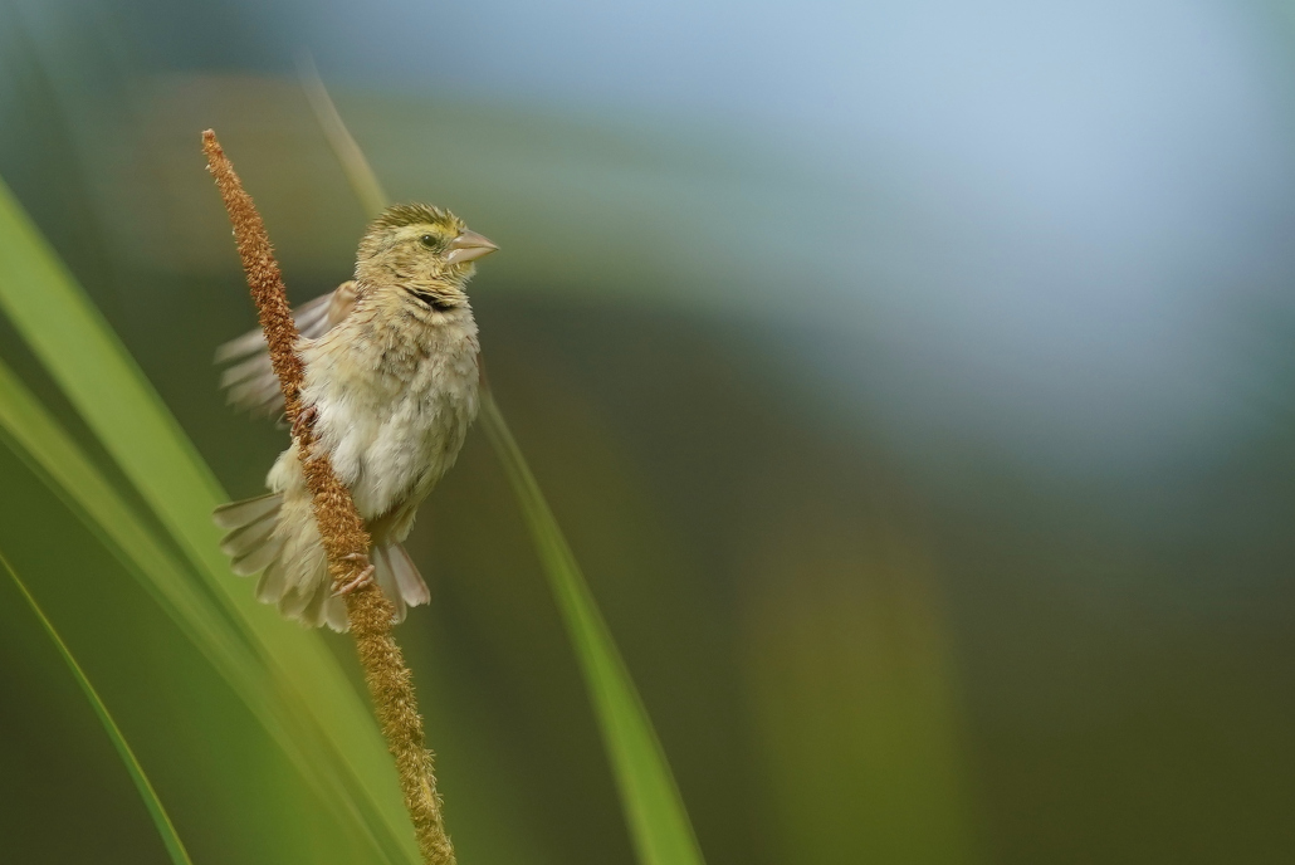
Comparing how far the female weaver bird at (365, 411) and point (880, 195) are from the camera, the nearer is the female weaver bird at (365, 411).
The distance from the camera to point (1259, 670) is 418 mm.
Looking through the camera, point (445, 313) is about 355 mm away.
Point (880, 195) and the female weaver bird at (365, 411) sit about 174 mm from each other.
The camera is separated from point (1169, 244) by 408 mm.
